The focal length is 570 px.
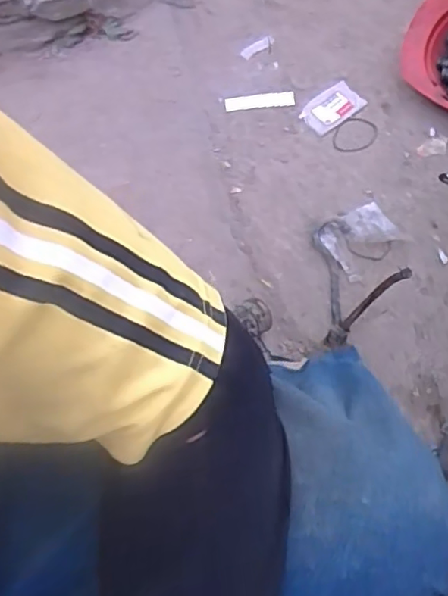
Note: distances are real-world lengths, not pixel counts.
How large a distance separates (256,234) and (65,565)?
2.076 feet

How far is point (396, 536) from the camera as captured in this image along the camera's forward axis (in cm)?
29.9

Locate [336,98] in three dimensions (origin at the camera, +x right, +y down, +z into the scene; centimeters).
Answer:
(21.2, -37.7, 101.8)

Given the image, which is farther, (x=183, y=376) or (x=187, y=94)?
(x=187, y=94)

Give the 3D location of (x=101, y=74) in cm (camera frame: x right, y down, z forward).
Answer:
(-22.9, -43.5, 111.1)

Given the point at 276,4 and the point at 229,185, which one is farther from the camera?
the point at 276,4

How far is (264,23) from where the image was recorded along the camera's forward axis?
43.91 inches

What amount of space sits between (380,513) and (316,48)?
97.6 cm

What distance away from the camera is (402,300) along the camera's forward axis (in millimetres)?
867

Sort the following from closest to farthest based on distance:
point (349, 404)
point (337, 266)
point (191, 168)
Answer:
point (349, 404), point (337, 266), point (191, 168)

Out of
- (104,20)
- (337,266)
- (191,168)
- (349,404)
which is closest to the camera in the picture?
(349,404)

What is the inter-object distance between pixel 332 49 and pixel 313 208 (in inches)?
14.08

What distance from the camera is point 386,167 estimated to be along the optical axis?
0.963 metres

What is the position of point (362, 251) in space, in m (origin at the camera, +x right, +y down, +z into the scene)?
(0.229, -0.079, 0.902)

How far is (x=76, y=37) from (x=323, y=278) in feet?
2.263

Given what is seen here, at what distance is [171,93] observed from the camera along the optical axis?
1.070 meters

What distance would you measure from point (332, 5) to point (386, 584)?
110.8 centimetres

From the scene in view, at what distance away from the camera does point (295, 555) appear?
30.4 centimetres

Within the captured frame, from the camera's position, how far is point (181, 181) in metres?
0.994

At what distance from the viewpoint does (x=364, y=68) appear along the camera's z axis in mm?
1035

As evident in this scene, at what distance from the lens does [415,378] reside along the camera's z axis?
82.9 centimetres

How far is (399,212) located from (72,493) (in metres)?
0.728

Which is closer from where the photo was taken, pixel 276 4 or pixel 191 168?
pixel 191 168
